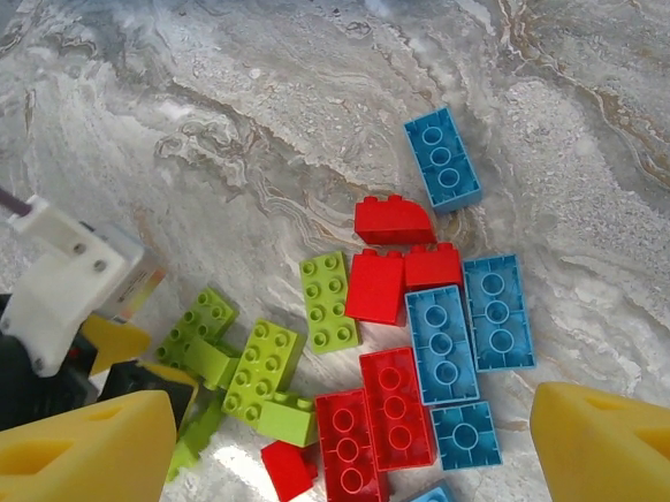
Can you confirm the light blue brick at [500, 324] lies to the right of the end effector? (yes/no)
yes
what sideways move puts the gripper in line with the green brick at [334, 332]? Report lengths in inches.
0.3 to the left
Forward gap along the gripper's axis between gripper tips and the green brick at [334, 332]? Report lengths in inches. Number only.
6.6
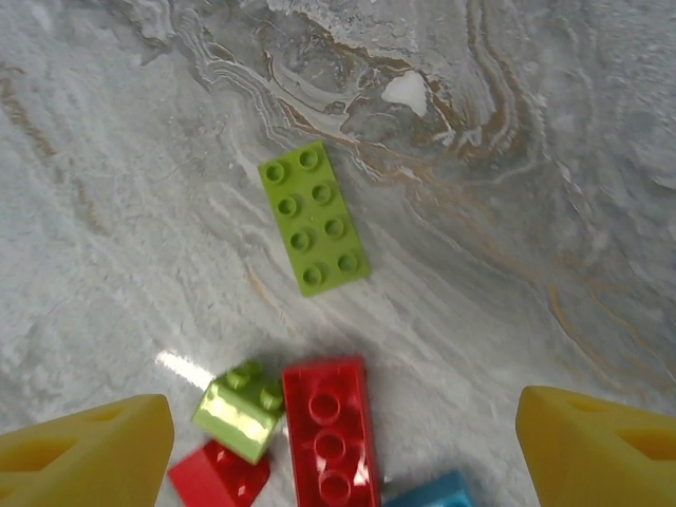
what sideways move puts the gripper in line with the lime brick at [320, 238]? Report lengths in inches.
0.4 to the left
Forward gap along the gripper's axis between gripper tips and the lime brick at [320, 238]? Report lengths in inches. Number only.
3.8
